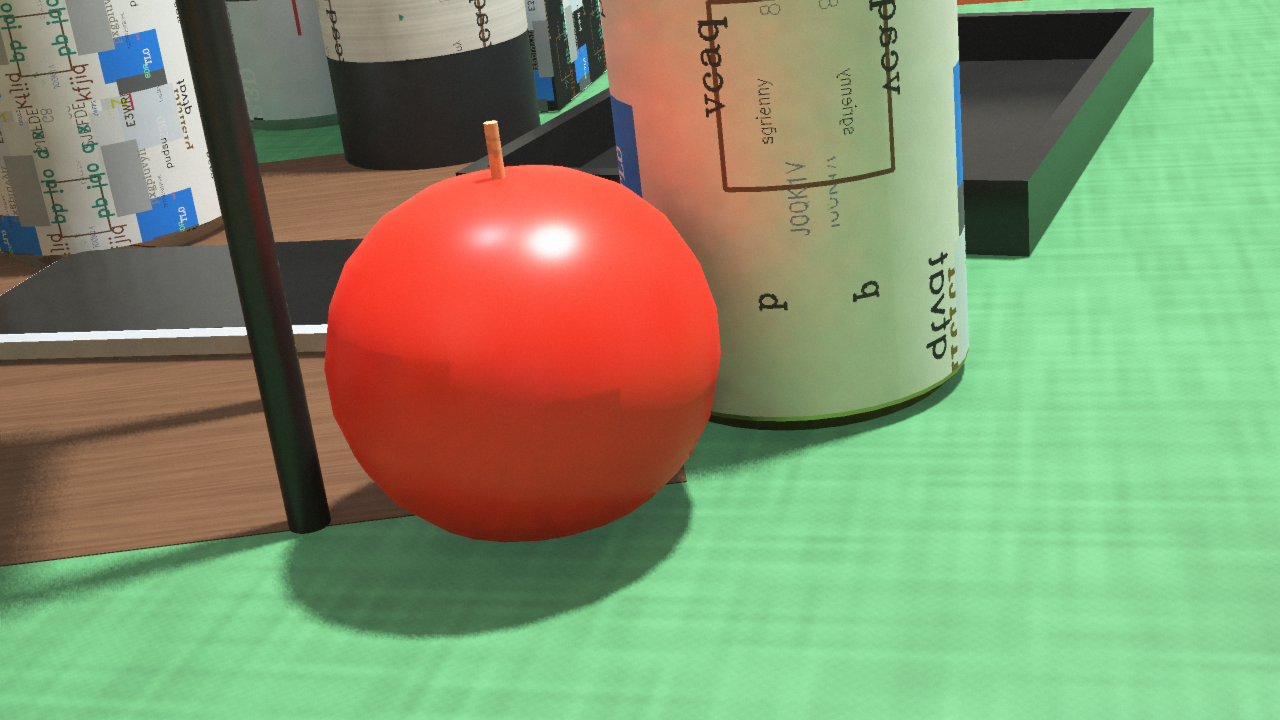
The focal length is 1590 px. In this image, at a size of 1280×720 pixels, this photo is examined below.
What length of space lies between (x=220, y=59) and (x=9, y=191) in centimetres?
25.0

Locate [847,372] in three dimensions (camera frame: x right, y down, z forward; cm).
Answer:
(4.2, 0.3, 32.4)

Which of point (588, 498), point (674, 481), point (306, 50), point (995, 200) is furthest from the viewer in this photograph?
point (306, 50)

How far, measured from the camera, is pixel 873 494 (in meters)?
0.304

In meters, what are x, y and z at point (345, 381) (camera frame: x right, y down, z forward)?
(-0.052, 0.004, 0.278)

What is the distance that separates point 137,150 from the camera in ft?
1.626

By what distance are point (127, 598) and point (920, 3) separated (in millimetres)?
189

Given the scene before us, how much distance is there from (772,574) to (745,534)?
0.053ft

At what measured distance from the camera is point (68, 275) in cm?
47.0

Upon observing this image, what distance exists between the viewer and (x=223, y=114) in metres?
0.283

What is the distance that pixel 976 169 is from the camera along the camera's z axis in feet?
1.601

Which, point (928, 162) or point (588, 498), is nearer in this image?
point (588, 498)

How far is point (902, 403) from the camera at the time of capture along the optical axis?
332 millimetres

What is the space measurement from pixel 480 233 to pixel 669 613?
0.238ft

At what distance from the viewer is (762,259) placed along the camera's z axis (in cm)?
31.6

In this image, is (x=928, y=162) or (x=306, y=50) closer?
(x=928, y=162)

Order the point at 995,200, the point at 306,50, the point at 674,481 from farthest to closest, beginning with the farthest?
the point at 306,50
the point at 995,200
the point at 674,481

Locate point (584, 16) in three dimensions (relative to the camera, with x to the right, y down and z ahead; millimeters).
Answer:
(-24, -146, 674)

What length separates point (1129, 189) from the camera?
1.521 feet

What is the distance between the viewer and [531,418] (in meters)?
0.264

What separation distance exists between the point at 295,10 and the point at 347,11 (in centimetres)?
8.7

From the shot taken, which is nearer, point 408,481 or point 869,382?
point 408,481

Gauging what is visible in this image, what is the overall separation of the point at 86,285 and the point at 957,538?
28.4cm
